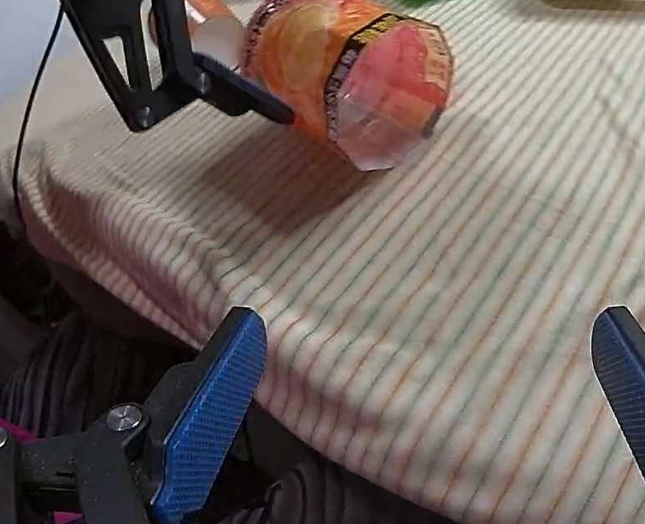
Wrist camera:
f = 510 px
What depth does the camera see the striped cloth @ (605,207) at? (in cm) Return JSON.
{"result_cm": 20.0}
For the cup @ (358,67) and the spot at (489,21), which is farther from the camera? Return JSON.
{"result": "spot at (489,21)"}
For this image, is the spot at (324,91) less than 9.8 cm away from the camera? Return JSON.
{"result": false}
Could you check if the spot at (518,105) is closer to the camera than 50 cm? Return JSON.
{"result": true}
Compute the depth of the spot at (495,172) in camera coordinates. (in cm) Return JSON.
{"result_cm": 23.5}
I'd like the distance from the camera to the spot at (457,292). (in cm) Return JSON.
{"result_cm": 20.1}
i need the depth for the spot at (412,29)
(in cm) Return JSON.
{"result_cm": 21.3}
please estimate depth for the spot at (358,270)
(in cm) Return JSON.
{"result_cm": 22.3}
